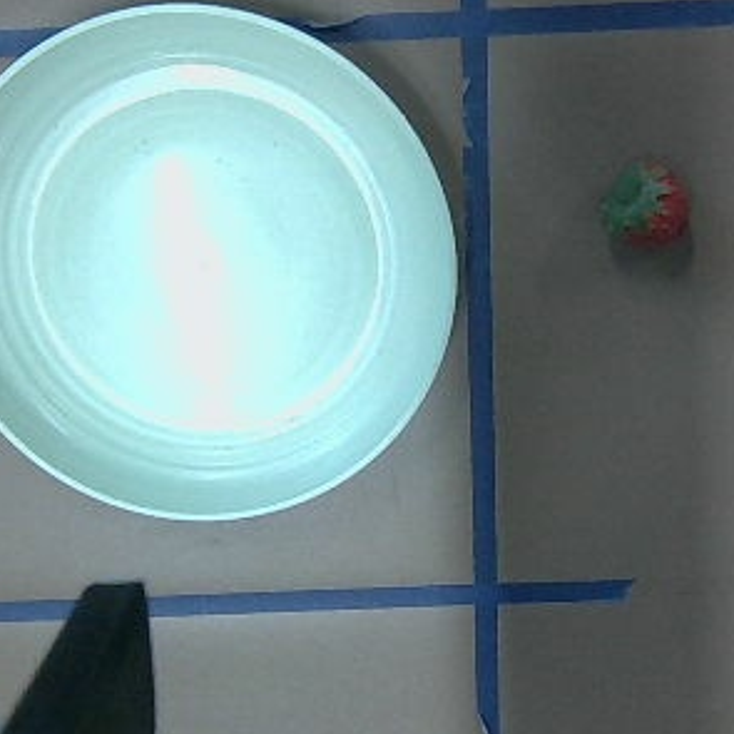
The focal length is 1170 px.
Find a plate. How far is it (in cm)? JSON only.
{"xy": [190, 230], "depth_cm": 44.9}
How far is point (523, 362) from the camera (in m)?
0.47
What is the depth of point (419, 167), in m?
0.43
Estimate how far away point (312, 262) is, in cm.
45.2
